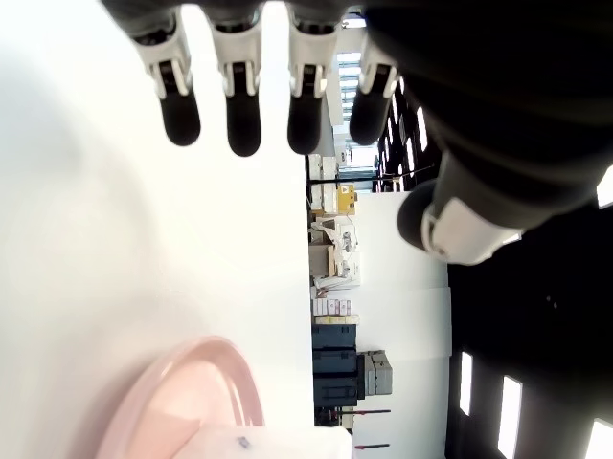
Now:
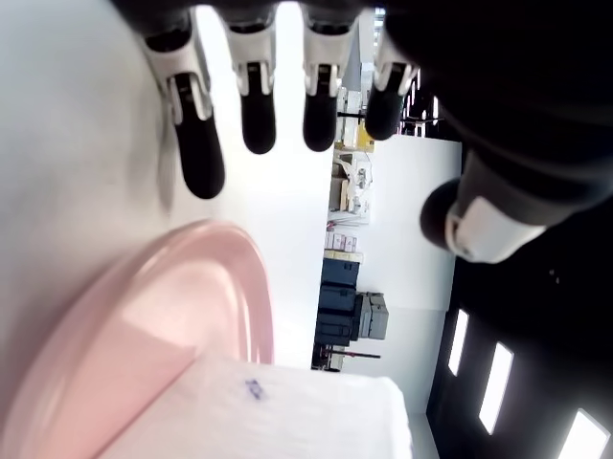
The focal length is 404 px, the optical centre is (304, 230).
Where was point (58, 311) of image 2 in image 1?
[111, 403]
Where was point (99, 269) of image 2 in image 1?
[130, 375]
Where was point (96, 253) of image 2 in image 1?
[127, 366]
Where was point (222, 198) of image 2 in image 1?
[205, 308]
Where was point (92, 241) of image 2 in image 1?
[124, 359]
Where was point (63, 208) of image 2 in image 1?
[105, 343]
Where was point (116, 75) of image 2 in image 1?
[120, 250]
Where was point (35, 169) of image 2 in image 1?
[87, 324]
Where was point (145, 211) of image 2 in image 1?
[152, 334]
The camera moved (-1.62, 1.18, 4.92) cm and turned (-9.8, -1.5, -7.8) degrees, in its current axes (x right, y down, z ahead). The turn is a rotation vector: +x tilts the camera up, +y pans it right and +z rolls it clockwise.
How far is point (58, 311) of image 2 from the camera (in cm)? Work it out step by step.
Match in image 1: (111, 403)
Lens distortion: too large to triangulate
Estimated depth ~ 6.4 cm
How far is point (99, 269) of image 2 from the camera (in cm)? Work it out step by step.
Match in image 1: (130, 375)
Lens distortion: too large to triangulate
Estimated depth ~ 7.8 cm
